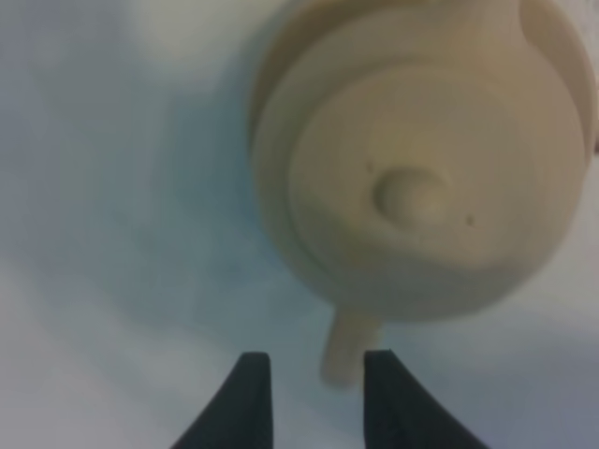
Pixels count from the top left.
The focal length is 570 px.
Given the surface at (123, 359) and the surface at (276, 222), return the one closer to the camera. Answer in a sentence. The surface at (276, 222) is nearer the lens.
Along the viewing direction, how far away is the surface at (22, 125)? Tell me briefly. Around 21cm.
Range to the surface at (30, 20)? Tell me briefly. Around 19cm.
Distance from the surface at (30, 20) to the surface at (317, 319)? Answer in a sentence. It's about 15cm.
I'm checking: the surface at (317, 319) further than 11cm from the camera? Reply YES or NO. YES.
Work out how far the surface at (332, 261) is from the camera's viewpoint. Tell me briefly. Somewhere near 15cm.
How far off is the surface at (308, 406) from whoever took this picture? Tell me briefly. 23cm or so.
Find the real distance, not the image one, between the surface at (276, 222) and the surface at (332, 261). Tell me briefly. 2cm
